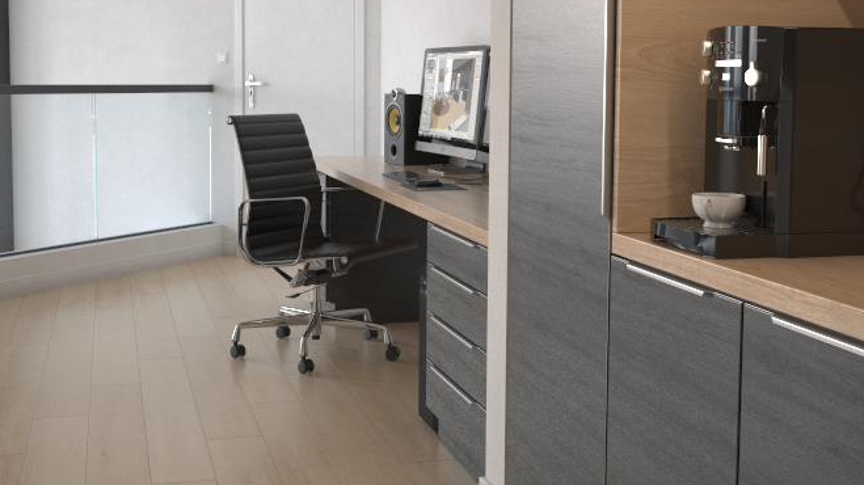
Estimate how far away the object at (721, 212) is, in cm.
209.1
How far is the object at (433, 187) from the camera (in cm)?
428.8
